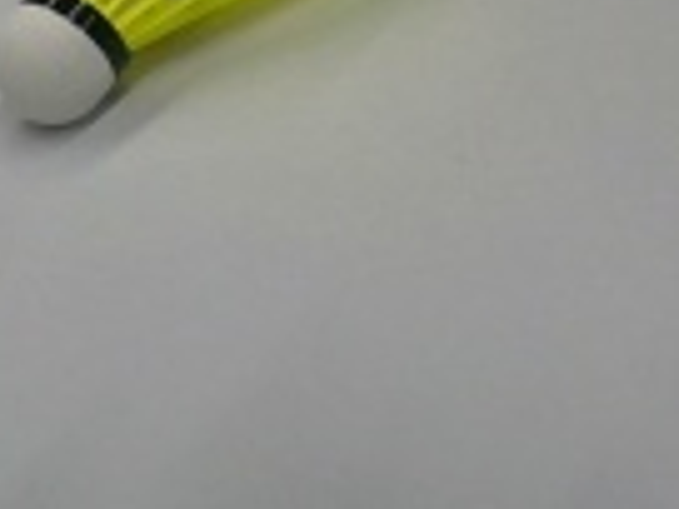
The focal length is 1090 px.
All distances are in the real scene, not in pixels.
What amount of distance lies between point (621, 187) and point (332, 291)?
0.058 metres

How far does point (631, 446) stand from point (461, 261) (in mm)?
47

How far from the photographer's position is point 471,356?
0.591 feet

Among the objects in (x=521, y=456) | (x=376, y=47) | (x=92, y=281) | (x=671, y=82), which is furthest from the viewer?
(x=376, y=47)

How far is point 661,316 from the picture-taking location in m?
0.184

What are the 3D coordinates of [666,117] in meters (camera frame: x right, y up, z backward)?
(0.062, 0.026, -0.224)

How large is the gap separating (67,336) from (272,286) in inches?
1.50

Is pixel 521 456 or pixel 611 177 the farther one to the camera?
pixel 611 177

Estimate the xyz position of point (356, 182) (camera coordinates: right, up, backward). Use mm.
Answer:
(3, 14, -217)

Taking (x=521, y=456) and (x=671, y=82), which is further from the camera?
(x=671, y=82)

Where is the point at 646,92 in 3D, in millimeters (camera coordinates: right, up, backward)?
(60, 32, -231)

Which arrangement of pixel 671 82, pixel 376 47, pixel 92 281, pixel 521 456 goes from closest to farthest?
pixel 521 456, pixel 92 281, pixel 671 82, pixel 376 47

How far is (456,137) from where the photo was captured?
8.87 inches

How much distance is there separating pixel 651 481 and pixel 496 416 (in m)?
0.024

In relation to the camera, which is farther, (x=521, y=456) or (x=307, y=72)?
(x=307, y=72)

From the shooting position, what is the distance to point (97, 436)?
0.173 m

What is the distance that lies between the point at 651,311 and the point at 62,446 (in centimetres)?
9.9

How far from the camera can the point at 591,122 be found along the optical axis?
0.225 metres

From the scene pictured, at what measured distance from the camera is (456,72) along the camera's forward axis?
0.799ft

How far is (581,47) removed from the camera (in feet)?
0.805

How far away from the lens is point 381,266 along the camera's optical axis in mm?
198

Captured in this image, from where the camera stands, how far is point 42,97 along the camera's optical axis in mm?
232

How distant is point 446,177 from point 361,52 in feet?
0.165
